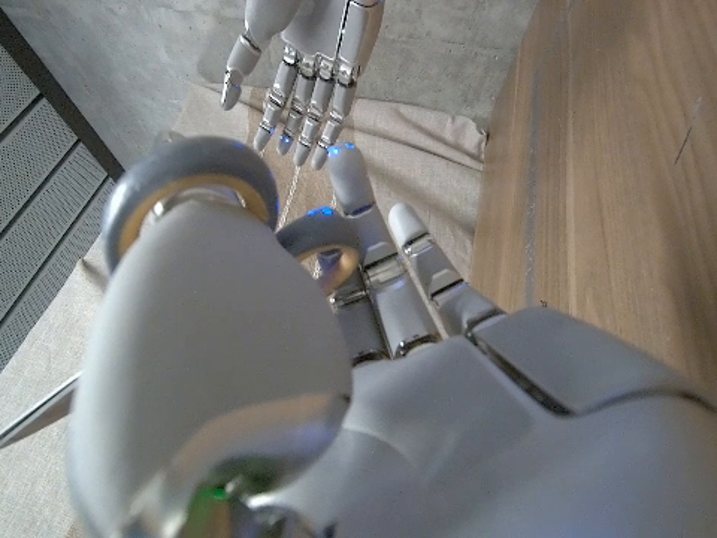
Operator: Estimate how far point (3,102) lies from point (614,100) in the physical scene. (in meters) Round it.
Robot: 1.63 m
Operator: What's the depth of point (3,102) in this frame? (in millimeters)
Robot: 1006 mm
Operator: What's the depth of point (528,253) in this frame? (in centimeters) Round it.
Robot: 43 cm
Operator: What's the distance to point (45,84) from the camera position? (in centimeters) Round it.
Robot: 111 cm
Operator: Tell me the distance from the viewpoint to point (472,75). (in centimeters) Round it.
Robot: 82 cm
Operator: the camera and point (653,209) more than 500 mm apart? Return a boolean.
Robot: False
